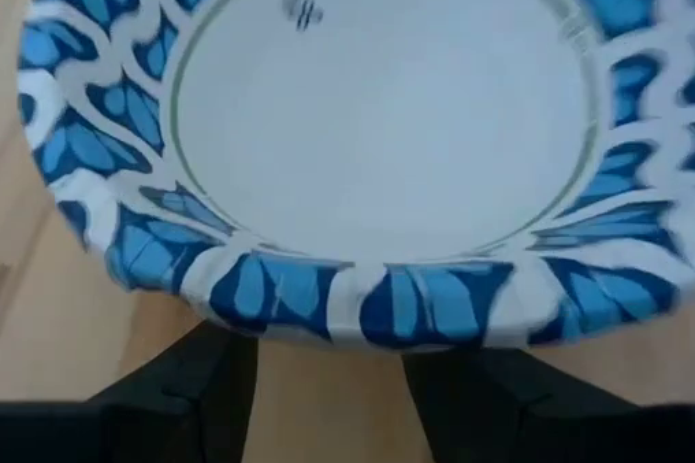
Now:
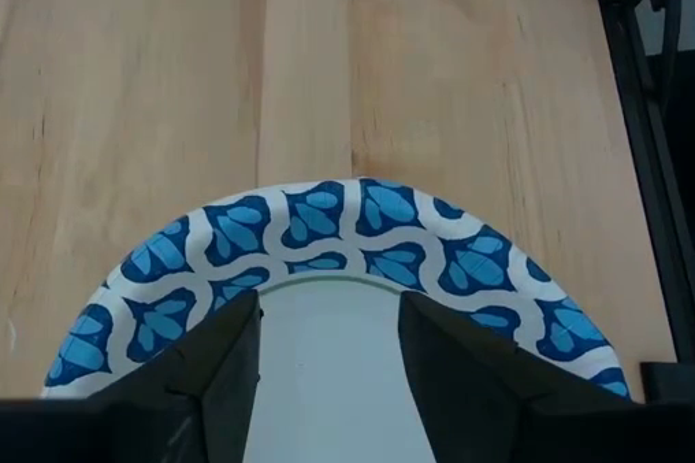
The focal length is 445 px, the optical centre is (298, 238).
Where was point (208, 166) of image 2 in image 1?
out of view
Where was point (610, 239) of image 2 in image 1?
out of view
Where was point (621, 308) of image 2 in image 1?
out of view
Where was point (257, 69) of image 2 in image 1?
out of view
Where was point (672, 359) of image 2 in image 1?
out of view
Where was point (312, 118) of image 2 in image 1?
out of view
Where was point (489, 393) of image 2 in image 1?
on the gripper
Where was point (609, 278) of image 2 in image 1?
out of view
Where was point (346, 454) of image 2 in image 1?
out of view
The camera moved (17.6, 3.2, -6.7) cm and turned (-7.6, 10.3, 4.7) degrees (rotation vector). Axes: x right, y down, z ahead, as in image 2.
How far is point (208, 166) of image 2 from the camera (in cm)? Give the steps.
Same point in image 1: out of view, so can't triangulate
Estimated depth ≈ 21.8 cm
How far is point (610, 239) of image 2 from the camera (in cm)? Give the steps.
Same point in image 1: out of view, so can't triangulate
Estimated depth ≈ 21.9 cm
